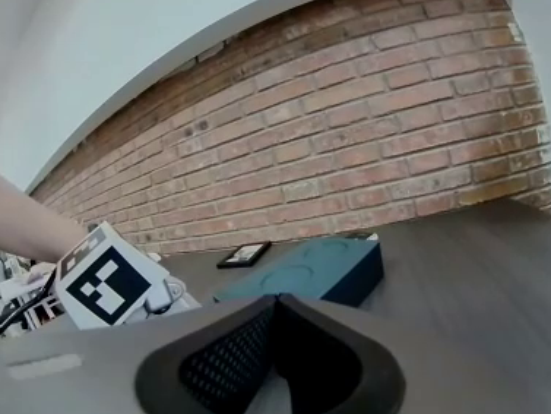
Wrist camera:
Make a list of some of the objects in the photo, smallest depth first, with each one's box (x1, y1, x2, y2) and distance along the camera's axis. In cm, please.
- teal box: [213, 238, 384, 307], 28.4 cm
- small black card: [216, 241, 272, 269], 61.2 cm

